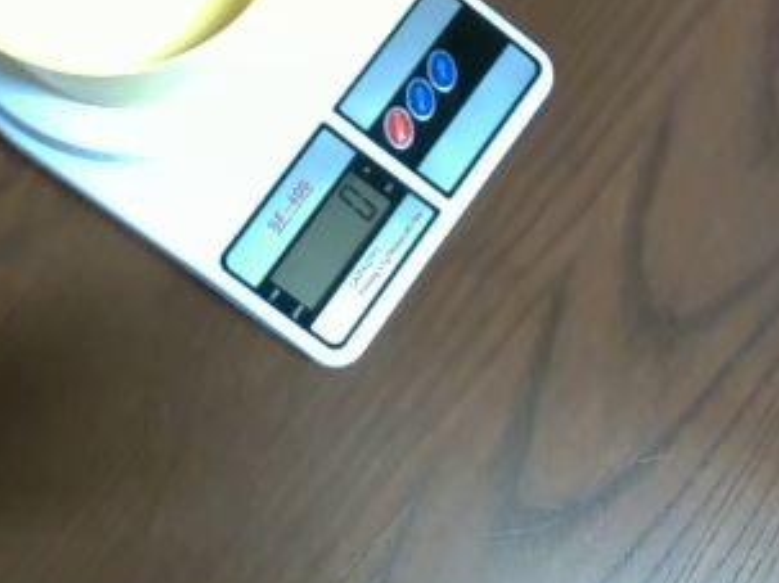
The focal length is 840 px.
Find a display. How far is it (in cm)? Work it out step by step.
Location: (350, 217)
Edge pixels: (290, 296), (371, 186)
Span in pixels = sqrt((371 - 290)**2 + (296 - 186)**2) = 137 px
Physical span ~ 5.2 cm
Distance = focal length * physical span / span in pixels = 840 * 5.2 / 137 = 31.9 cm
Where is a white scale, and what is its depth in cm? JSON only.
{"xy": [299, 170], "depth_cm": 30.8}
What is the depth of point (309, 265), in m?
0.307
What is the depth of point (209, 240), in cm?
30.4
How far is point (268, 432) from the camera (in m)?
0.317
